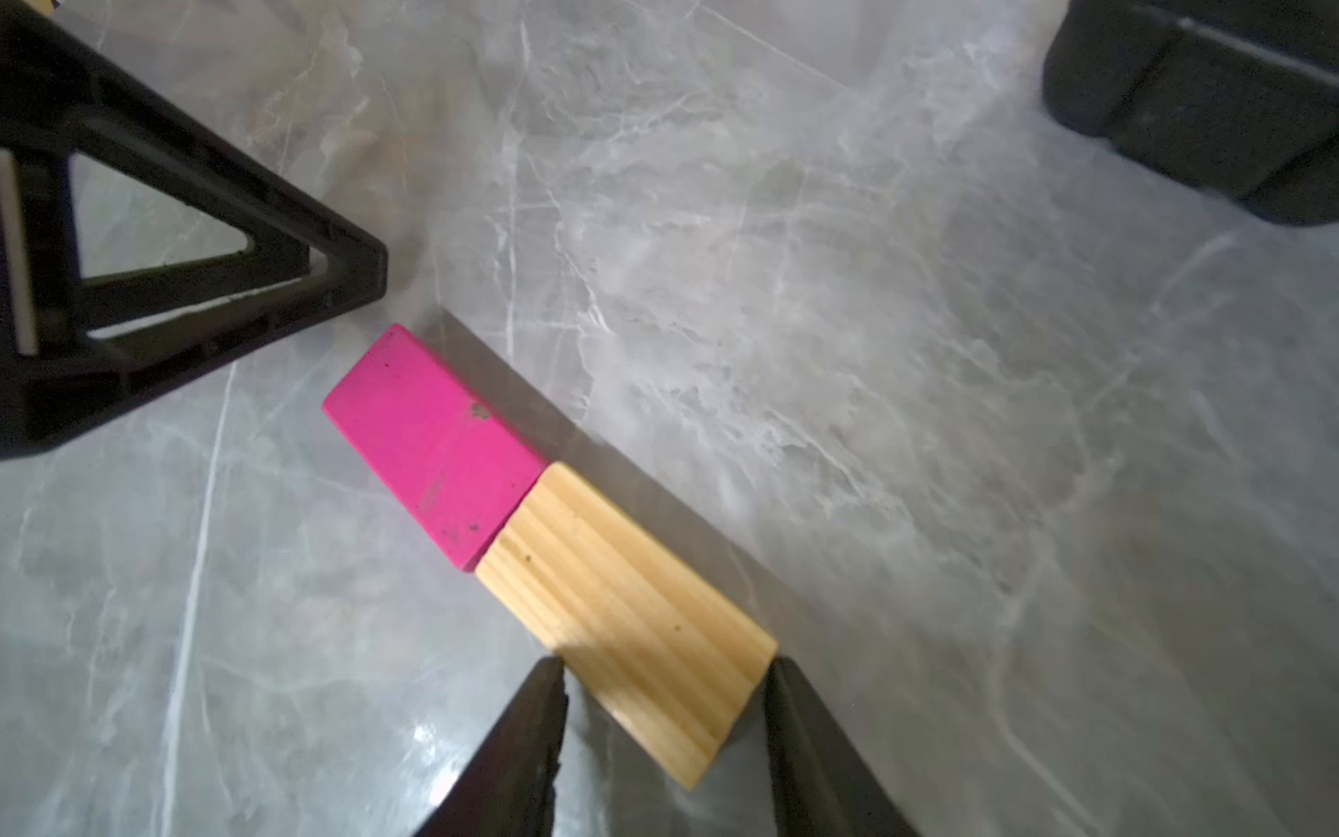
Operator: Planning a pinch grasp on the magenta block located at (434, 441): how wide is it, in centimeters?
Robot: About 2.9 centimeters
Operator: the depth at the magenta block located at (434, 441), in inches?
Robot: About 4.4 inches
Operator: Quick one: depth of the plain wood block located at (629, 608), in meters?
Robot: About 0.093 meters
